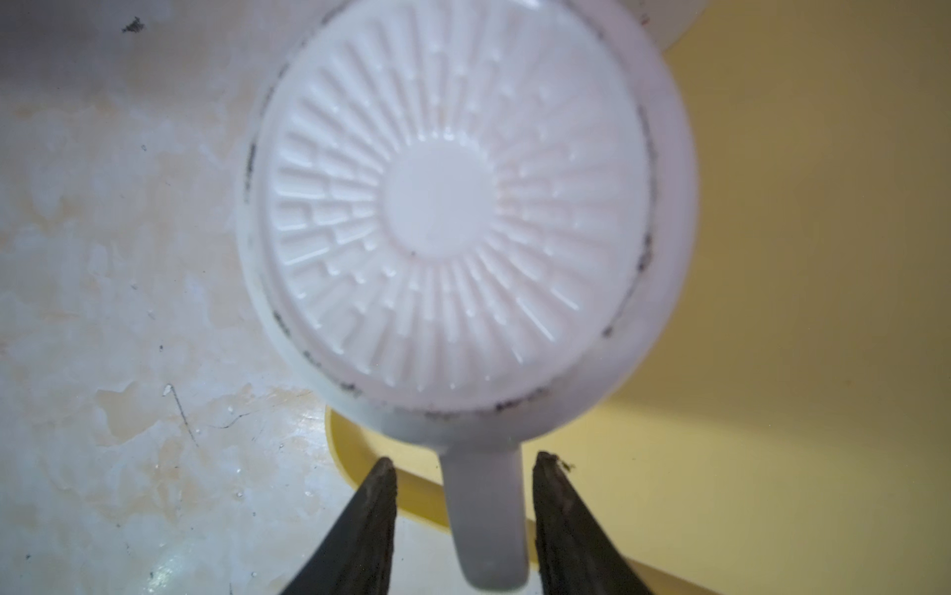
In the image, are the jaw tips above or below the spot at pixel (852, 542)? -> above
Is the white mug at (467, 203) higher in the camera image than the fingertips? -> yes
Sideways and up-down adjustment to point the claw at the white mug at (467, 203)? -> 0.002 m right / 0.072 m up
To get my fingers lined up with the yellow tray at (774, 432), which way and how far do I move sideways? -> 0.121 m right
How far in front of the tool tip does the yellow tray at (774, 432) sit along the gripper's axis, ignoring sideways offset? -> 0.027 m
